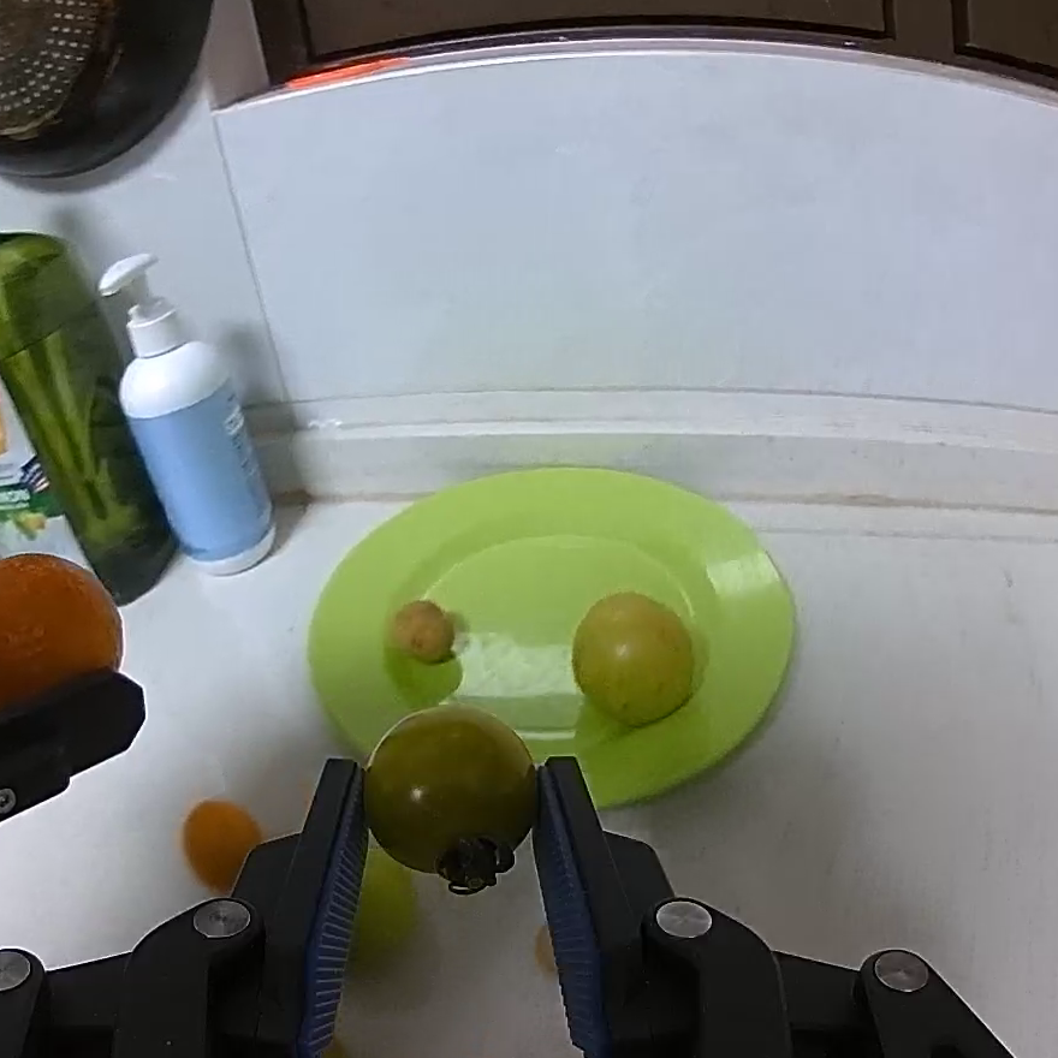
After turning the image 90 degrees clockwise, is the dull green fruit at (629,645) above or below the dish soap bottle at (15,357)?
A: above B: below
B
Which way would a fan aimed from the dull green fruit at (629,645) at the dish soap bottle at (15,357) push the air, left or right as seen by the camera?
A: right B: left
B
